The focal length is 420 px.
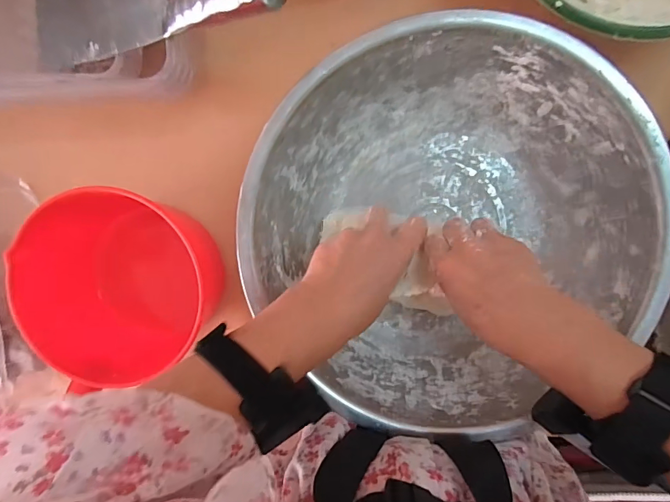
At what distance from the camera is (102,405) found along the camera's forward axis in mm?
203

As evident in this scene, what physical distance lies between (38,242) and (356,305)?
12.15 inches

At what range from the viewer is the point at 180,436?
0.212 metres

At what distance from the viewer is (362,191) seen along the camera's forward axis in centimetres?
44.1

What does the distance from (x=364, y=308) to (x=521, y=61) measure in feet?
0.782

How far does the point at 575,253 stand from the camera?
402mm

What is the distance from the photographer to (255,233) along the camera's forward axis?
36.1cm

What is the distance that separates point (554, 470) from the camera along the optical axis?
1.247 ft

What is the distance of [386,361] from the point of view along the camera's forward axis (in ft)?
1.398

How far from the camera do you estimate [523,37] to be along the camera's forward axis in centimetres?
31.4

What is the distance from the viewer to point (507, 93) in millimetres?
378

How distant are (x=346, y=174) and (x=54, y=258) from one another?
11.69 inches

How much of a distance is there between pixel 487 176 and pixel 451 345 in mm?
181

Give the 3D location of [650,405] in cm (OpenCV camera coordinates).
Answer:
(17.3, 8.4, 22.1)

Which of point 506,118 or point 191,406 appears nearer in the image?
point 191,406

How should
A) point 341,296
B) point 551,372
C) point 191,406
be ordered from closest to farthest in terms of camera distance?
point 191,406 < point 551,372 < point 341,296

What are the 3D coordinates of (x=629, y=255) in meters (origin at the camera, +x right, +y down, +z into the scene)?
(0.252, 0.004, 0.348)

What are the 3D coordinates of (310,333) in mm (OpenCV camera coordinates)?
(-16, 56, 281)

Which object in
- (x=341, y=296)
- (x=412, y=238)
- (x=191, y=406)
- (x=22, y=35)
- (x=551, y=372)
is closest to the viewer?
(x=191, y=406)

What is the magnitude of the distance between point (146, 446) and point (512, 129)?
1.298 ft

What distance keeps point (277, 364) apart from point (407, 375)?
0.194 m

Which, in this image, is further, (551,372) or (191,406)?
(551,372)

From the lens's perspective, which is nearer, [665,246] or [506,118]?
[665,246]
